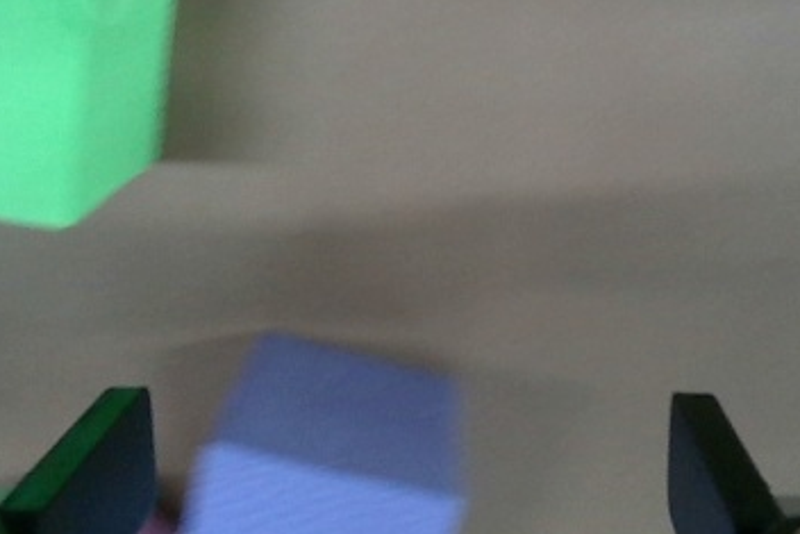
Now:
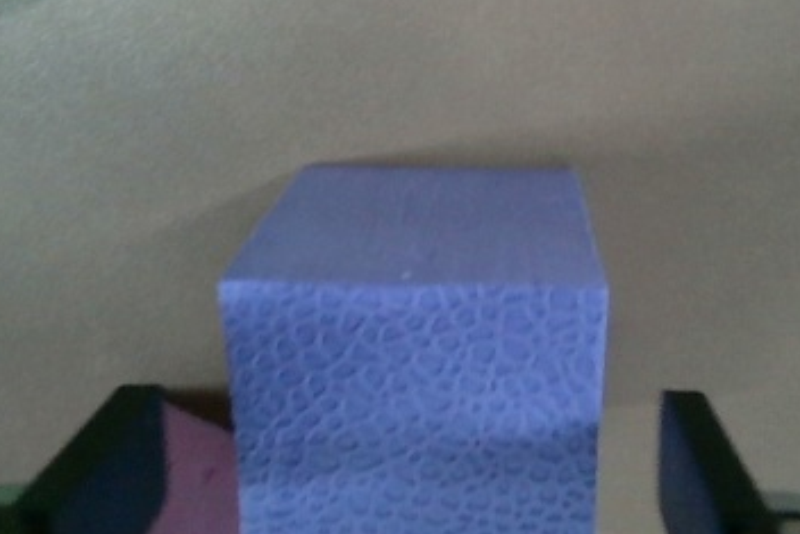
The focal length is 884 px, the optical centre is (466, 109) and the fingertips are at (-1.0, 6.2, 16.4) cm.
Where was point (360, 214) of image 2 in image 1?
[303, 395]
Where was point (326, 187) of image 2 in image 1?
[281, 359]
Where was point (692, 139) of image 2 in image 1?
[535, 373]
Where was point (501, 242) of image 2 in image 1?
[395, 447]
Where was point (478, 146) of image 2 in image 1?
[388, 341]
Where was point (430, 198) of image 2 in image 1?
[351, 389]
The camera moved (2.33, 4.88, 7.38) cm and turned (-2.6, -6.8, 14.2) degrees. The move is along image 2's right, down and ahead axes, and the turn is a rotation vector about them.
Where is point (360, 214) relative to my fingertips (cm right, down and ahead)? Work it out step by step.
Match in image 1: (303, 395)
Lens distortion: small
Corrected for the turn = (303, 395) rotated by (2.6, 6.8, -14.2) degrees = (478, 367)
Disparity in y = 367 - 214 = 153 px
Pixels from centre = 367 - 109 = 258 px
Depth = (focal length · move down - pixels from centre · move ahead) / disparity = (884 · 4.88 - 258 · 7.38) / 153 = (4313.92 - 1904.04) / 153 = 2409.88 / 153 = 15.8 cm
Right of the camera = (x - centre x) · depth / focal length = (360 - 466) · 15.8 / 884 = -1.9 cm
Down from the camera = (y - centre y) · depth / focal length = (214 - 109) · 15.8 / 884 = 1.9 cm
Offset = (right, down, depth) - fingertips = (-1.9, 1.9, 15.8) - (-1.0, 6.2, 16.4) = (-0.9, -4.3, -0.6) cm
Would closing now pinch that exact spot? no
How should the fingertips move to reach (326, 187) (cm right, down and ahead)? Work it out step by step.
Match in image 1: (281, 359)
Lens distortion: small
Corrected for the turn = (281, 359) rotated by (2.6, 6.8, -14.2) degrees = (449, 337)
Disparity in y = 337 - 187 = 150 px
Pixels from centre = 337 - 109 = 228 px
Depth = (focal length · move down - pixels from centre · move ahead) / disparity = (884 · 4.88 - 228 · 7.38) / 150 = (4313.92 - 1682.64) / 150 = 2631.28 / 150 = 17.5 cm
Right of the camera = (x - centre x) · depth / focal length = (326 - 466) · 17.5 / 884 = -2.8 cm
Down from the camera = (y - centre y) · depth / focal length = (187 - 109) · 17.5 / 884 = 1.5 cm
Offset = (right, down, depth) - fingertips = (-2.8, 1.5, 17.5) - (-1.0, 6.2, 16.4) = (-1.8, -4.7, 1.1) cm
Would closing now pinch that exact spot? no
